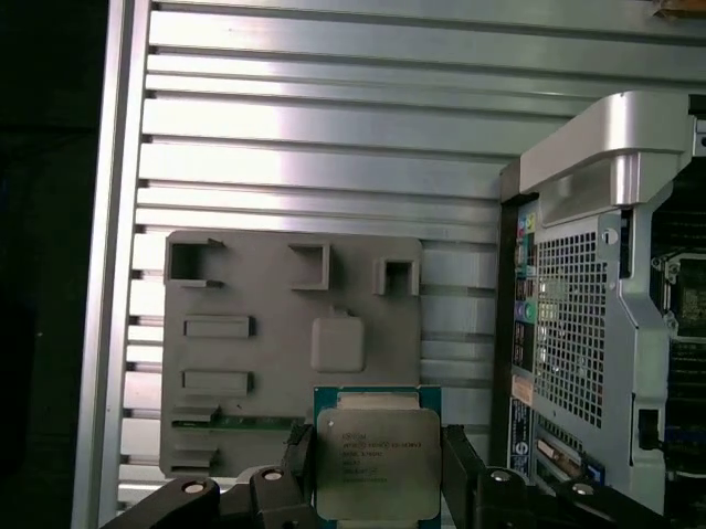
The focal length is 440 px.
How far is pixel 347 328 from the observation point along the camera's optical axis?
0.767 ft

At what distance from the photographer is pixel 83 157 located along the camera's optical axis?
1203mm

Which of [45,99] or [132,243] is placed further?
[45,99]

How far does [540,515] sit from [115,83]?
1.428 ft

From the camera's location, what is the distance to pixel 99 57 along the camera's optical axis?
3.948 feet

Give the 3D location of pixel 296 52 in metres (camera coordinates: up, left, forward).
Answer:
(0.188, 0.050, 0.388)

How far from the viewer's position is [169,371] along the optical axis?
14.42 inches

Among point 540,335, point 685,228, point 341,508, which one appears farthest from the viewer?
point 685,228

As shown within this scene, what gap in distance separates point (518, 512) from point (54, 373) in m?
1.397

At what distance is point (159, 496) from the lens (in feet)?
0.321

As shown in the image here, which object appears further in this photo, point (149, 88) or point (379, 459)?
point (149, 88)

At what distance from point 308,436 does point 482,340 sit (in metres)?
0.270

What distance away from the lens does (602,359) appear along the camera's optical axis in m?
0.242

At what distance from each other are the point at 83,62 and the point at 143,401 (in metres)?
1.213

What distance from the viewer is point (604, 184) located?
0.244 meters

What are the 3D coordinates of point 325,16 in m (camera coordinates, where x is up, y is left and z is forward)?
(0.221, 0.025, 0.390)

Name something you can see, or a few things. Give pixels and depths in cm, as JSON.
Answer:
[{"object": "cpu", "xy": [375, 457], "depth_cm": 14.9}, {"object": "slatted aluminium table", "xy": [332, 110], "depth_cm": 38.6}, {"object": "grey moulded tray", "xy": [276, 287], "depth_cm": 37.2}]

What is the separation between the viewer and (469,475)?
117 mm
